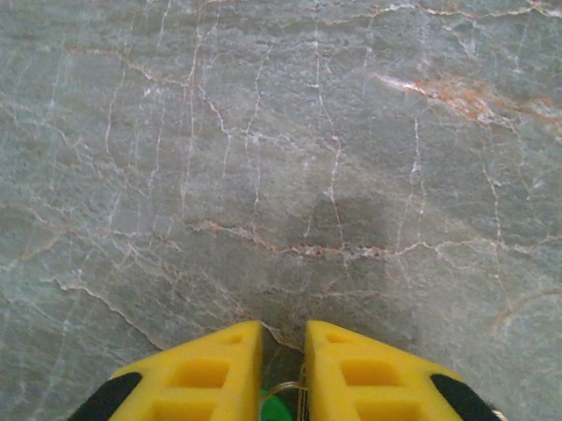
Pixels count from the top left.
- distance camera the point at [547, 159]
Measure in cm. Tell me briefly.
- Its depth is about 9.1 cm.
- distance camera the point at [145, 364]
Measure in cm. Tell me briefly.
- Its depth is about 6.7 cm.
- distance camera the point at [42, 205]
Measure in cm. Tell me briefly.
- Its depth is about 11.0 cm.
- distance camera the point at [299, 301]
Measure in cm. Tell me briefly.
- Its depth is about 9.7 cm.
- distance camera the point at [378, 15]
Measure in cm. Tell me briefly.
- Its depth is about 10.0 cm.
